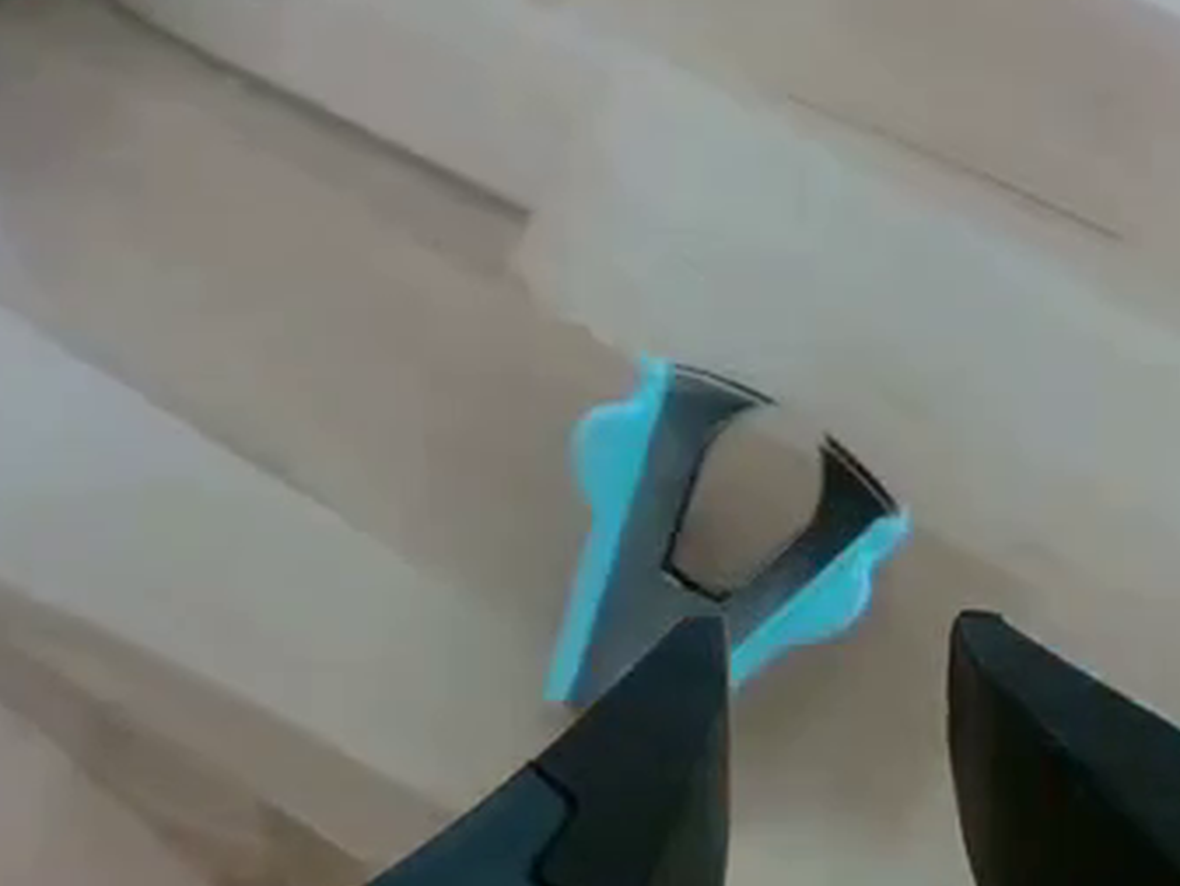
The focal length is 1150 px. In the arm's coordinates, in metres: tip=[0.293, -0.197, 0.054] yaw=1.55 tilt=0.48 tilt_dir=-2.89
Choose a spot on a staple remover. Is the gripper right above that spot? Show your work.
Staple remover: at (709, 534)
Spot straight below the gripper: (882, 654)
Gap right in the image ~ -0.026 m
Gap up in the image ~ 0.018 m
Image right, in the arm's axes = (cos(yaw), sin(yaw)) = (cos(1.55), sin(1.55)) = (0.021, 1.000)
Image up, in the arm's axes = (-sin(yaw), cos(yaw)) = (-1.000, 0.021)
Move = gap right * image right + gap up * image up = -0.026 * (0.021, 1.000) + 0.018 * (-1.000, 0.021) = (-0.019, -0.026) m
New position = tip + move = (0.293, -0.197) + (-0.019, -0.026) = (0.274, -0.223) m
Length of the move = sqrt((-0.019)**2 + (-0.026)**2) = 0.032 m
Lined up (within 0.02 m)? 0.032 >= 0.02, so no
